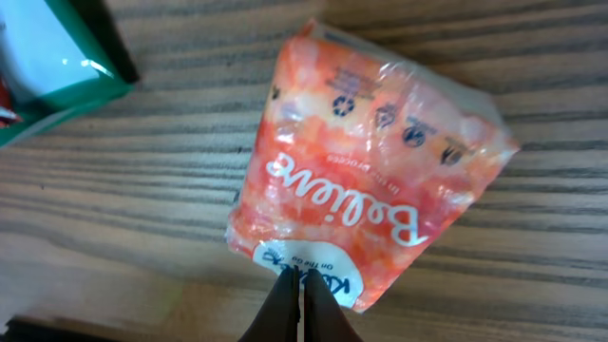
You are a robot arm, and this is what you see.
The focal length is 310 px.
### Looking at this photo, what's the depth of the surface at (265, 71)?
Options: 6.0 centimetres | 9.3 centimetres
9.3 centimetres

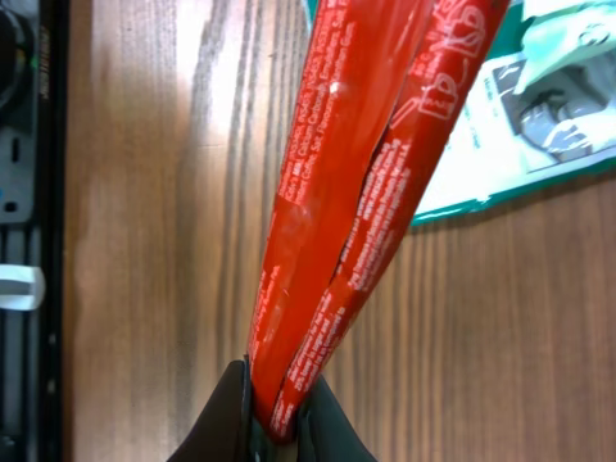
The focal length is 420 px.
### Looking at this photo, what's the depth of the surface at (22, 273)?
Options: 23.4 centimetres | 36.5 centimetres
23.4 centimetres

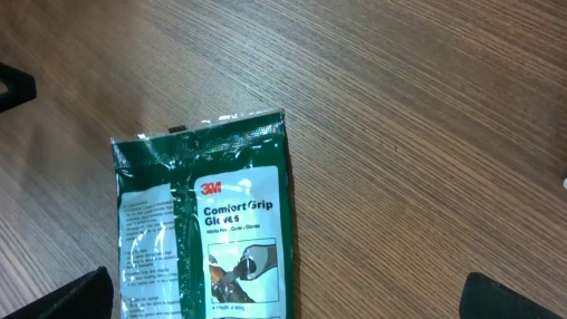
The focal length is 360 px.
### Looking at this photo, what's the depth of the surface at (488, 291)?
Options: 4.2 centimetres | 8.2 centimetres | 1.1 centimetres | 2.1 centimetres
8.2 centimetres

